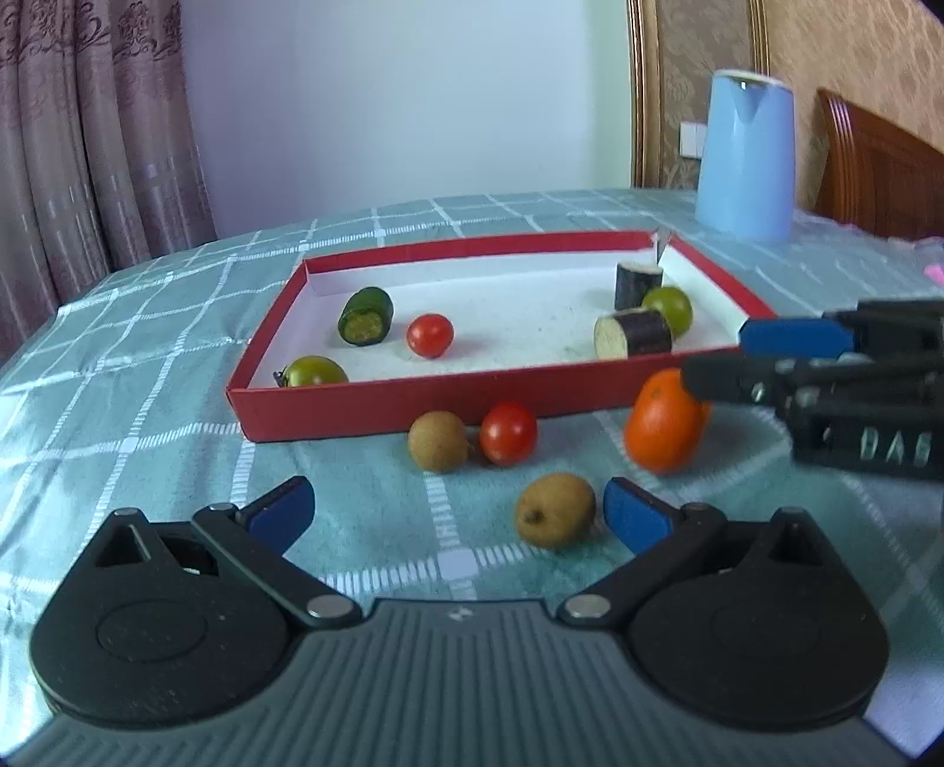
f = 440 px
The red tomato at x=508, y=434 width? 0.025 m wide.
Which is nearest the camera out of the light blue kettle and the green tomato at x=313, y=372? That would be the green tomato.
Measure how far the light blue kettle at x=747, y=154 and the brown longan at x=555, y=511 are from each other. Looks like 0.550 m.
